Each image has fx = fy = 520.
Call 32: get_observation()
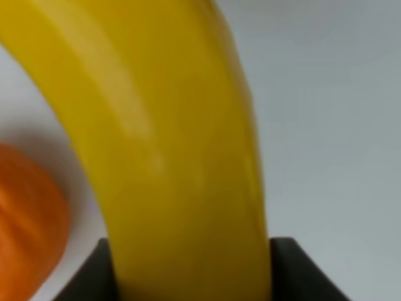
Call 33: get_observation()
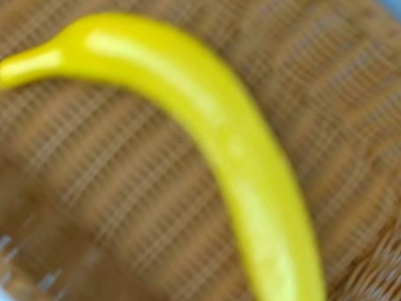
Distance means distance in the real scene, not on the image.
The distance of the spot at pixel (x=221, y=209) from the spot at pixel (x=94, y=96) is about 8.3cm.
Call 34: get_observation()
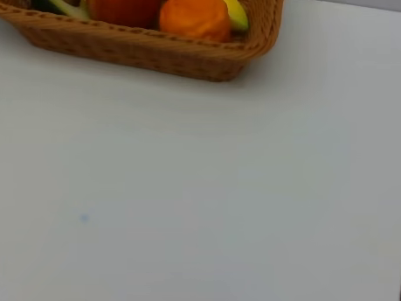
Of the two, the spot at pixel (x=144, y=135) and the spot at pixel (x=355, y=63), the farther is the spot at pixel (x=355, y=63).
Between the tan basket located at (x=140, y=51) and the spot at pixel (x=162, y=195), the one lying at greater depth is the tan basket located at (x=140, y=51).
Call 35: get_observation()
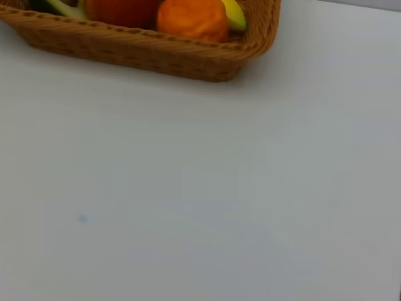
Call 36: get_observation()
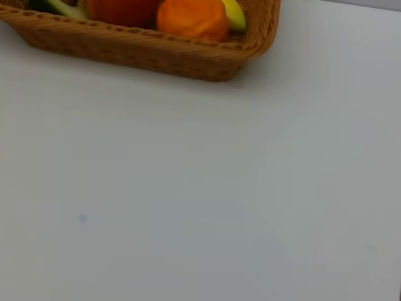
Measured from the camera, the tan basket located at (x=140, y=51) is 52.2cm away.
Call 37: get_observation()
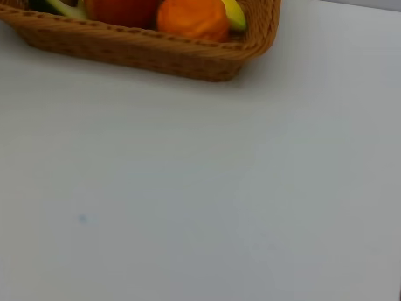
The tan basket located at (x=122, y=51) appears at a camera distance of 52.9cm.
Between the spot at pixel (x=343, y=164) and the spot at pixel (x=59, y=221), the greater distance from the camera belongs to the spot at pixel (x=343, y=164).
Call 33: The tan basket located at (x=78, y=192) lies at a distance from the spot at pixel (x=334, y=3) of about 14.4cm.
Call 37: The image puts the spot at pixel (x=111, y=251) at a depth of 41.9cm.
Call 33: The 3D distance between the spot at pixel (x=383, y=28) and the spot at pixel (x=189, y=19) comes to 9.2cm.
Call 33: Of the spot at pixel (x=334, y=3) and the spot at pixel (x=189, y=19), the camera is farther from the spot at pixel (x=189, y=19).
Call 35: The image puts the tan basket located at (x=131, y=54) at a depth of 53.1cm.
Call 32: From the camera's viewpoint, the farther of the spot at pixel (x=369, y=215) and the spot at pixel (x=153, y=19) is the spot at pixel (x=369, y=215).
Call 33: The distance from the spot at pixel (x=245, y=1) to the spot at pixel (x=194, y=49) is 4.0cm.
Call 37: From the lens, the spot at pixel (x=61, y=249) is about 41.6cm away.
